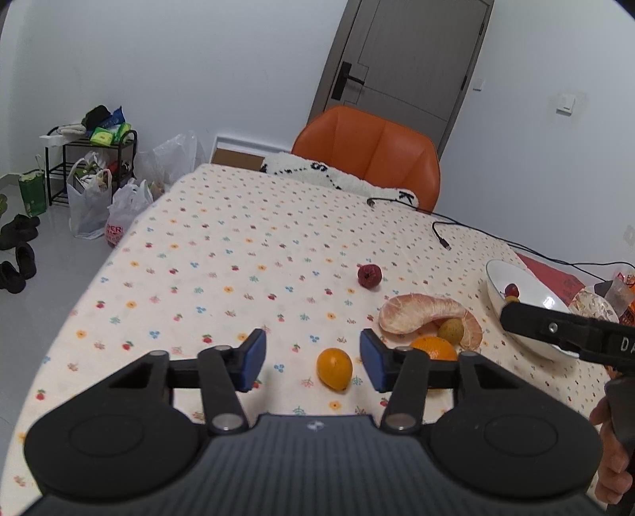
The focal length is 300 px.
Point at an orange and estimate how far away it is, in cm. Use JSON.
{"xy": [333, 362], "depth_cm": 18.1}
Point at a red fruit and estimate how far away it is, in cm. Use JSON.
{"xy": [369, 274], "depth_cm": 28.8}
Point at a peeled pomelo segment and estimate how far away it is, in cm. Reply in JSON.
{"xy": [402, 314], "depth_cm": 24.2}
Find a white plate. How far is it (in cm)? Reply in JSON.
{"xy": [501, 273], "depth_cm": 38.1}
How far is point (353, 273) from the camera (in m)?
0.31
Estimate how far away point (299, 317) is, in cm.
23.3
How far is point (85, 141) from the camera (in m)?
1.18
